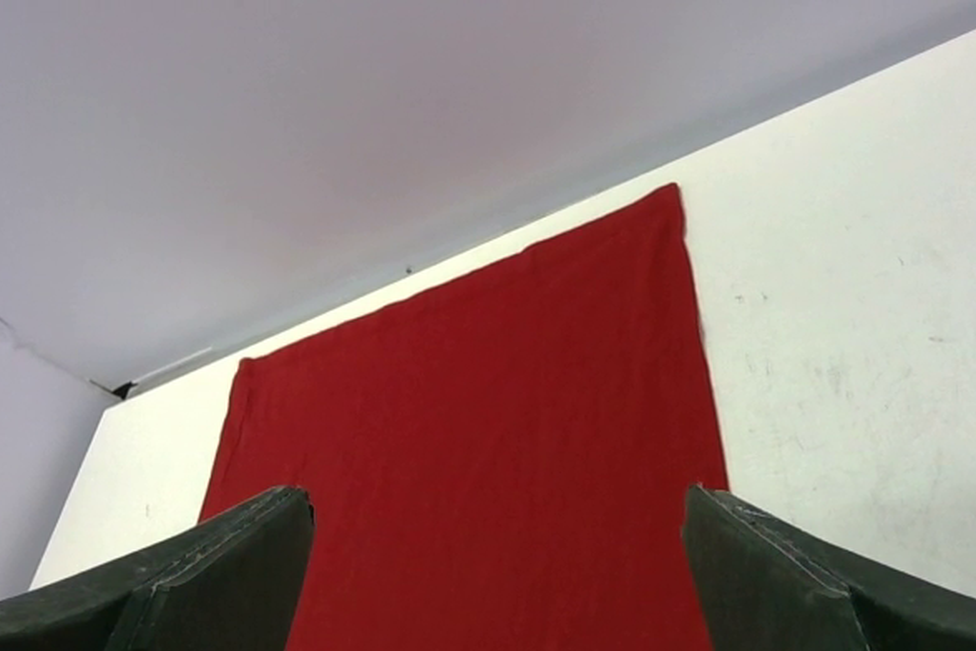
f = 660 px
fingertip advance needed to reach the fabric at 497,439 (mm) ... 205
